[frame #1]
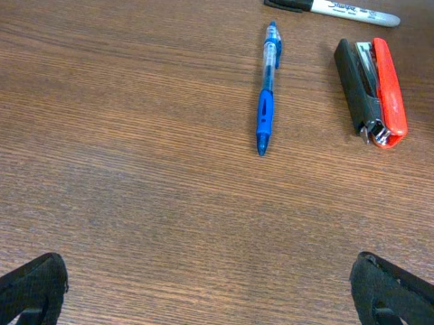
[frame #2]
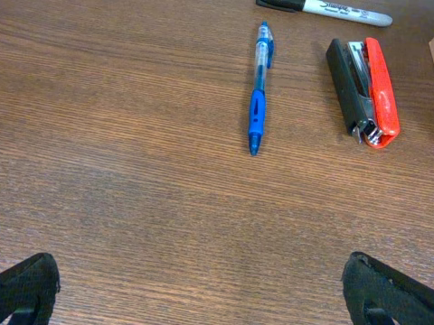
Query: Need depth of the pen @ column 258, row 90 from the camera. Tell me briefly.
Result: About 23.3 cm from the camera.
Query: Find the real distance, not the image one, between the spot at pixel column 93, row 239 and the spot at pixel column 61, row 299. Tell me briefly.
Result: Roughly 3.7 cm.
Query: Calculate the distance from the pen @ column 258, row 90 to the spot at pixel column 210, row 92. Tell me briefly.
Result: About 3.9 cm, straight-line.
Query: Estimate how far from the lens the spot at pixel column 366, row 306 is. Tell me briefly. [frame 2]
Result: 8.5 cm from the camera.
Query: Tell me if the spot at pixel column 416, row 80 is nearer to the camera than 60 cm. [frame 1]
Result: Yes.
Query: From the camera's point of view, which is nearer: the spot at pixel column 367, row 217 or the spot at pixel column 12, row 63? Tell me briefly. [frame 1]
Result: Going with the spot at pixel column 367, row 217.
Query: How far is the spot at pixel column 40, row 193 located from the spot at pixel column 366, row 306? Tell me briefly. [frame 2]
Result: Close to 19.3 cm.
